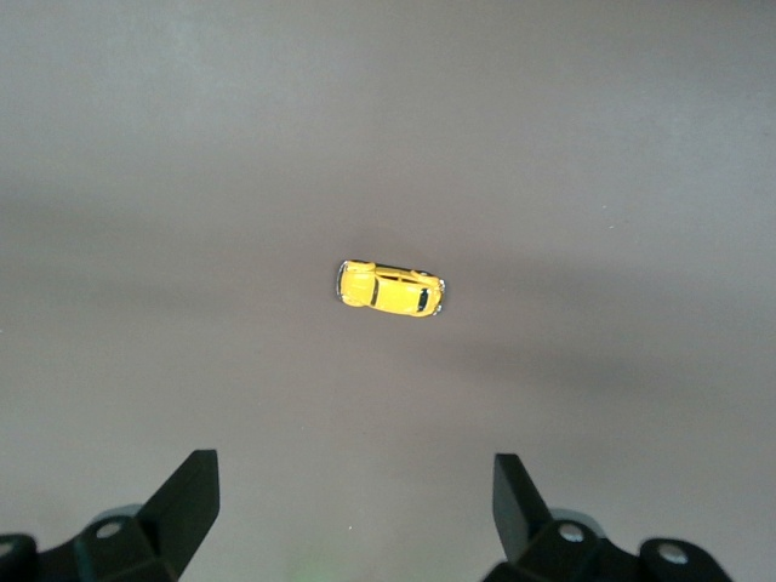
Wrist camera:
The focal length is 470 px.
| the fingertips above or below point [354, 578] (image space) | above |
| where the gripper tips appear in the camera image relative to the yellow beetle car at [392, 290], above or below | below |
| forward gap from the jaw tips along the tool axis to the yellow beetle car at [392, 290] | 12.3 in |
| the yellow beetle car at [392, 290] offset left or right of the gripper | 0.6 in to the right |
